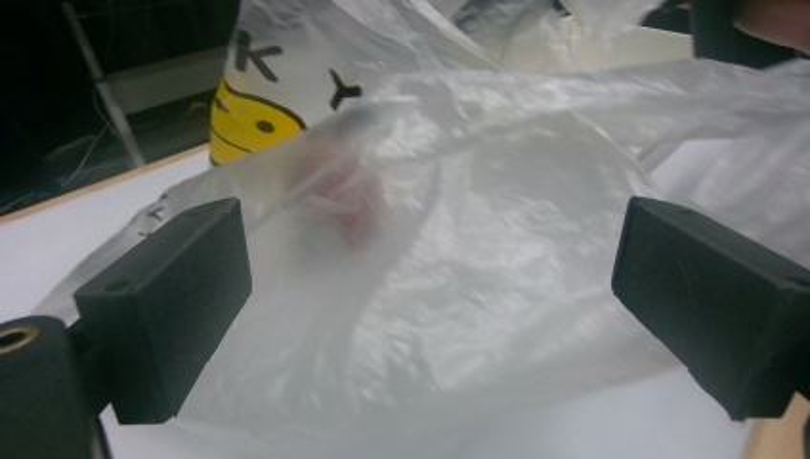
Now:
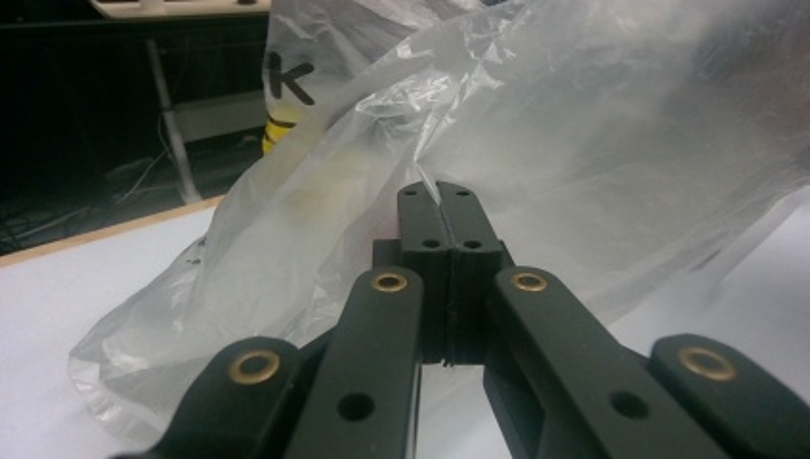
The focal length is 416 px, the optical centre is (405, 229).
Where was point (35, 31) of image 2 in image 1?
out of view
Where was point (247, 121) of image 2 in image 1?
[190, 87]
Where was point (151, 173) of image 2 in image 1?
[95, 151]
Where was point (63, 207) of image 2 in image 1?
[4, 195]
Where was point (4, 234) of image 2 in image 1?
out of view
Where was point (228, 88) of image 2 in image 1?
[164, 53]
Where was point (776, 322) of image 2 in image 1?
hidden
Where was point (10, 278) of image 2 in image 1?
out of view
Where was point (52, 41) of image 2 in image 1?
out of view
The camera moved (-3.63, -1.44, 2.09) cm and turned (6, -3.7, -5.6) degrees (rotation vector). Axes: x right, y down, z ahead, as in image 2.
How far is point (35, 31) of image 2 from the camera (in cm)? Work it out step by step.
Match in image 1: out of view, so can't triangulate
Estimated depth ≈ 80.1 cm
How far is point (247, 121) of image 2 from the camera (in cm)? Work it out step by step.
Match in image 1: (190, 87)
Lens distortion: small
Corrected for the turn = (190, 87) rotated by (-6, 3.7, 5.6) degrees = (241, 120)
Disparity in x = 241 − 247 = -6 px, too small to triangulate
Estimated depth ≈ 170.2 cm
